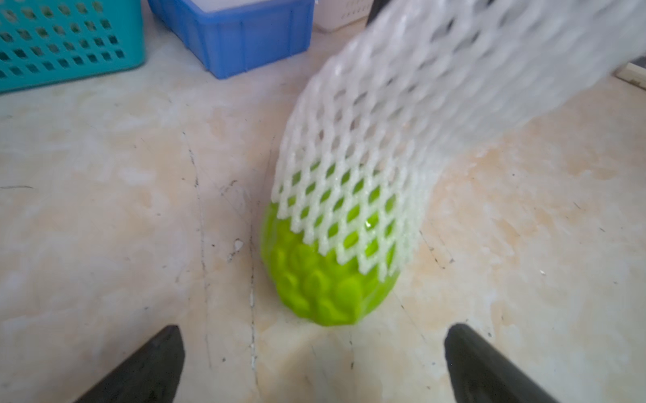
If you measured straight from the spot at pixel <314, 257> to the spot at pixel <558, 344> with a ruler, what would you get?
16.0 centimeters

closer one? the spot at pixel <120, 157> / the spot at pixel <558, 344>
The spot at pixel <558, 344>

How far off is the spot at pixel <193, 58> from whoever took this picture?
27.5 centimeters

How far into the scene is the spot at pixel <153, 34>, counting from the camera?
29.1 centimeters

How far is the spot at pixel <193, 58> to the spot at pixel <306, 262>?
26.7 centimeters

